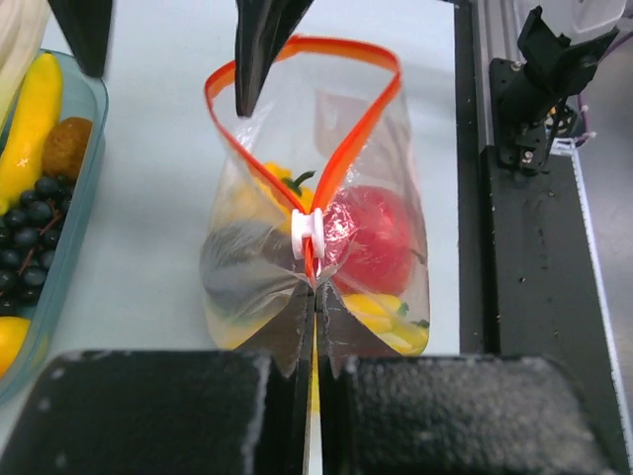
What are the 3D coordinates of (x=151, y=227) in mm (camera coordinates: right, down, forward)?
(-174, -14, 398)

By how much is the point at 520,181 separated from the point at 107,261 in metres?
0.48

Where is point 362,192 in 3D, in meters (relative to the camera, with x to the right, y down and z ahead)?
(0.028, -0.031, 0.253)

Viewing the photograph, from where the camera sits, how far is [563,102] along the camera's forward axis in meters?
0.48

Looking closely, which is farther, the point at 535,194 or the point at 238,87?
the point at 535,194

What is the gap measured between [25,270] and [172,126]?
220 millimetres

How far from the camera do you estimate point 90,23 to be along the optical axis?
0.17m

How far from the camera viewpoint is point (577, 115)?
21.52 inches

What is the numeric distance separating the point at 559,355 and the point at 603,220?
19.7 cm

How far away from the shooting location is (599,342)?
404 millimetres

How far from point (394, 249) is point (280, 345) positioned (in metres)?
0.17

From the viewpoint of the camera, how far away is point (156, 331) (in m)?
0.35

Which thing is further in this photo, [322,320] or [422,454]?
[322,320]

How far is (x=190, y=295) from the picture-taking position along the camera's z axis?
1.223 ft

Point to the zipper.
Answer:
(348, 143)

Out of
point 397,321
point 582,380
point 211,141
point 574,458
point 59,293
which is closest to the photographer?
point 574,458

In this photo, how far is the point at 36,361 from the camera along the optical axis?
11.91 inches

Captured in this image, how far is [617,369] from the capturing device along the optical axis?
394 mm
